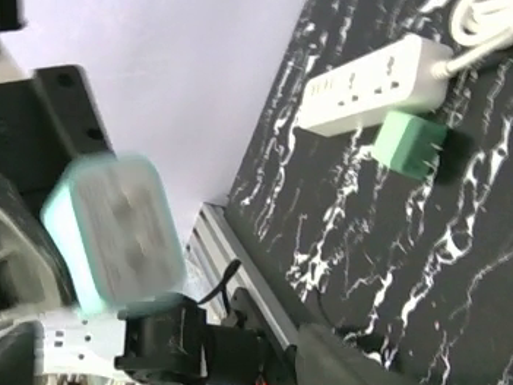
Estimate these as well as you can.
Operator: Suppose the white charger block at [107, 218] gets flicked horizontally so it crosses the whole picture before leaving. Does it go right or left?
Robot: Right.
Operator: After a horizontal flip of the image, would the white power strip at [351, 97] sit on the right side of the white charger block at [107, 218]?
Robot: No.
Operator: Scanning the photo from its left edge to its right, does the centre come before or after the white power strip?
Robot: Before.
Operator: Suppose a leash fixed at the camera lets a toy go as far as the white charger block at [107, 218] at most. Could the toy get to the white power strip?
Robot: No.
